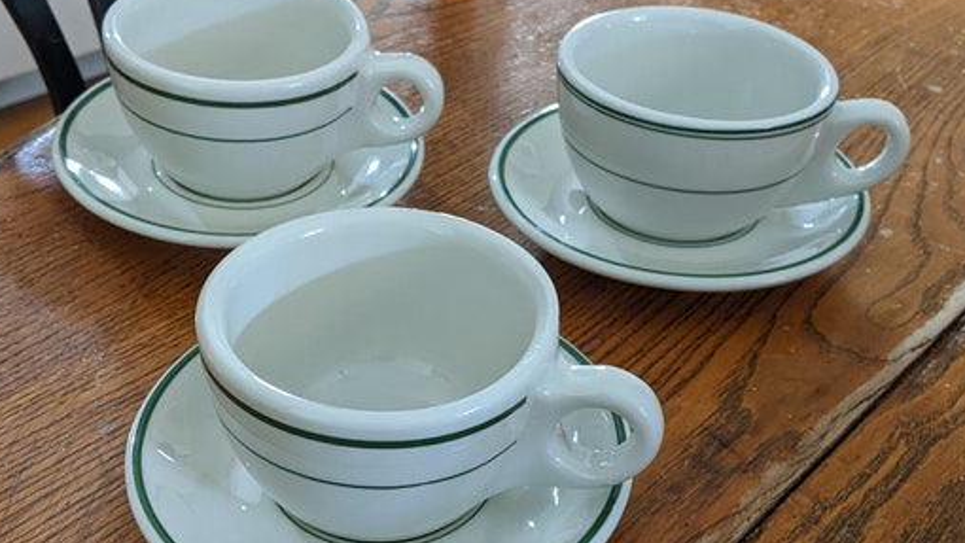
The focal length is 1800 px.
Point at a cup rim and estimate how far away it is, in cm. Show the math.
Position in the image: (358, 415)
Endpoints: (199, 332), (555, 332)
Size in the image = 555 - 199 = 356 px
Actual size ~ 9.4 cm
Distance = focal length * actual size / size in the image = 1800 * 9.4 / 356 = 47.5 cm
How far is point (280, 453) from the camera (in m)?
0.474
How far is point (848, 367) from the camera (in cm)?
60.3
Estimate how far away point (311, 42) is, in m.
0.693
